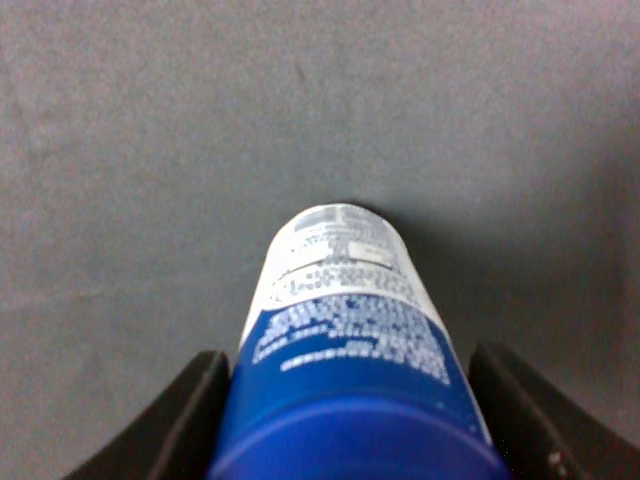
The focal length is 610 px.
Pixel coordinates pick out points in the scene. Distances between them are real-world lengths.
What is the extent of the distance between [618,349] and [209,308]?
14.7cm

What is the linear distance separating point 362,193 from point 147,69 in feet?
0.258

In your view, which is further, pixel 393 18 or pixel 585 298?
pixel 585 298

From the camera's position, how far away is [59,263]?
203mm

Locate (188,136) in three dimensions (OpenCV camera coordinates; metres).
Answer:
(-0.042, -0.032, 0.196)

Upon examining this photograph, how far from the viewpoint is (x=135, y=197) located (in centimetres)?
20.0

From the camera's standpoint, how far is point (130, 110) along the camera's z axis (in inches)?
7.60

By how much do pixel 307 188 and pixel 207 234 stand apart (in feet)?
0.121

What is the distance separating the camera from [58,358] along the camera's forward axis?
8.32 inches

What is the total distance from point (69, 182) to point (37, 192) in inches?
0.43

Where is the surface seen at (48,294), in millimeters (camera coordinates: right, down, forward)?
(-91, 19, 206)

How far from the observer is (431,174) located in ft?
0.665

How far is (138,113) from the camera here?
0.193 m

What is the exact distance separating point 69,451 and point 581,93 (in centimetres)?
21.4

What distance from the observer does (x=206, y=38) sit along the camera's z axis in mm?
189

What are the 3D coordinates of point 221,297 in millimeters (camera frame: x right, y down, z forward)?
(-33, 21, 209)

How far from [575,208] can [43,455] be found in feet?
0.674

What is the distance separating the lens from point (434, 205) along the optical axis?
0.673 feet

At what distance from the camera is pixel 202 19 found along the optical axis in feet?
0.616
